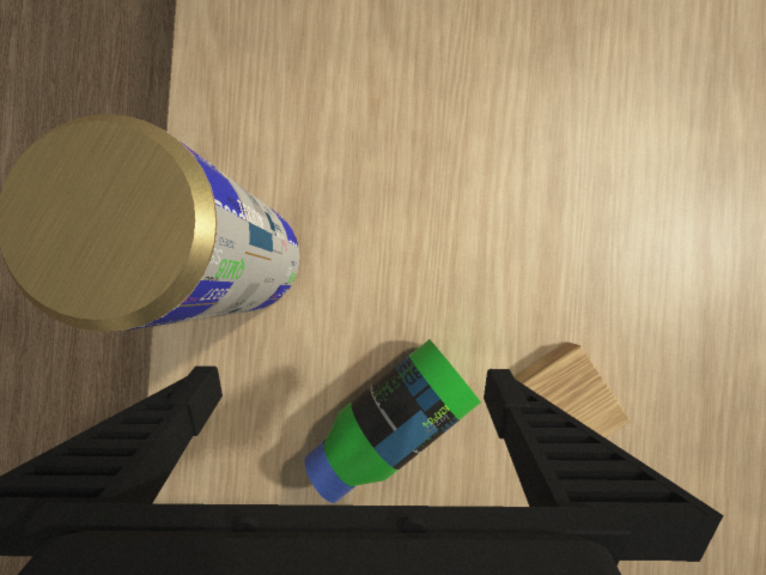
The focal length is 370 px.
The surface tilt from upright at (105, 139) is 90 deg.
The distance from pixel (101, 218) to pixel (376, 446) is 14.9 cm.
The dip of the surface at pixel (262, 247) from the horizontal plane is 90 deg.
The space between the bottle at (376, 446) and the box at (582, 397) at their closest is 2.8 cm.
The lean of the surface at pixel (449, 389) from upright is 90 deg.
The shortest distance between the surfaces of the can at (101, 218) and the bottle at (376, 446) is 7.3 cm.
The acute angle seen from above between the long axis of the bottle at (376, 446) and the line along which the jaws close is 40 deg.
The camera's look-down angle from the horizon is 89 deg.
